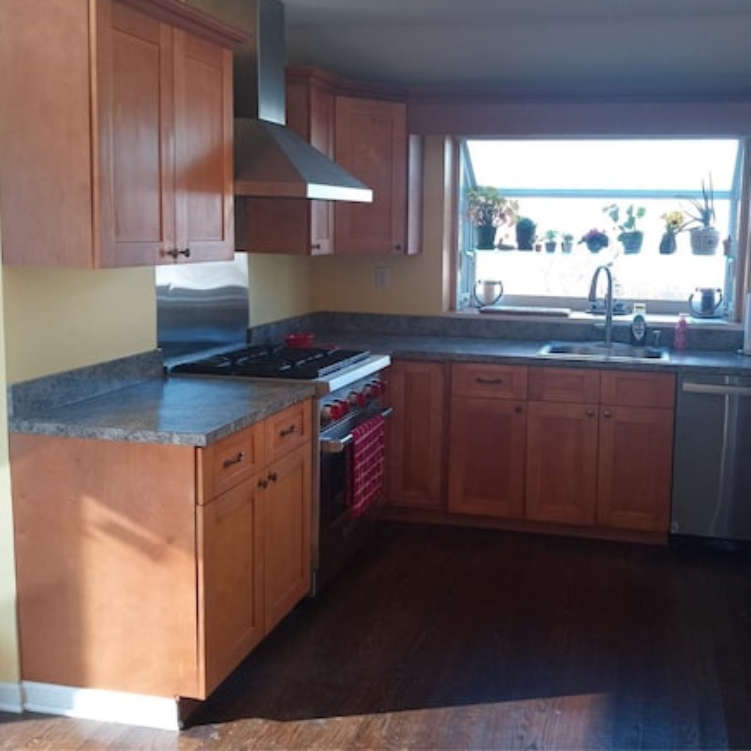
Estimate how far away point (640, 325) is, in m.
4.484
